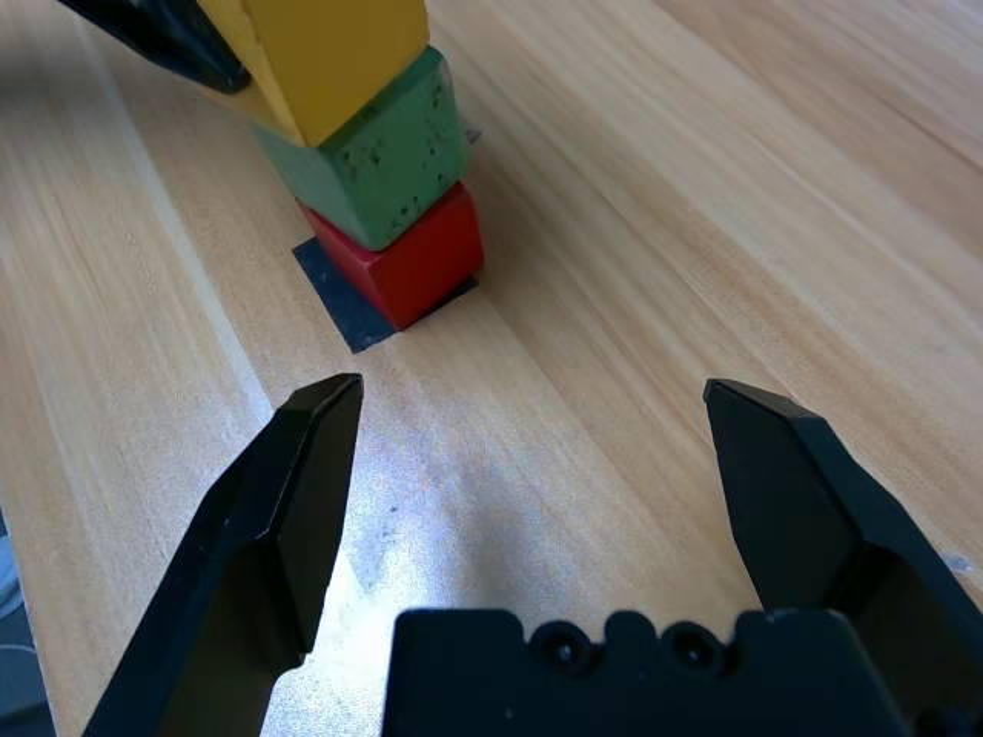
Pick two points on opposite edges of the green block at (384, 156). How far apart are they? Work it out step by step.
True span ≈ 5.3 cm
Edge pixels: (295, 196), (461, 123)
Span in the image = √((461 - 295)² + (196 - 123)²) = 181 px
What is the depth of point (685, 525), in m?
0.167
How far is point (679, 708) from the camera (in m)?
0.054
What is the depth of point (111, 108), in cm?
27.7
